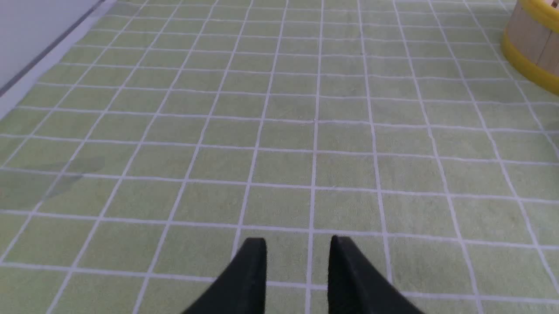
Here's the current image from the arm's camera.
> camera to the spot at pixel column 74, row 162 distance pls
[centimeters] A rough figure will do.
32
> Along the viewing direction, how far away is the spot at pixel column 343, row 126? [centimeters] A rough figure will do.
35
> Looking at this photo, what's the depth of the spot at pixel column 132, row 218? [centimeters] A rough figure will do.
27
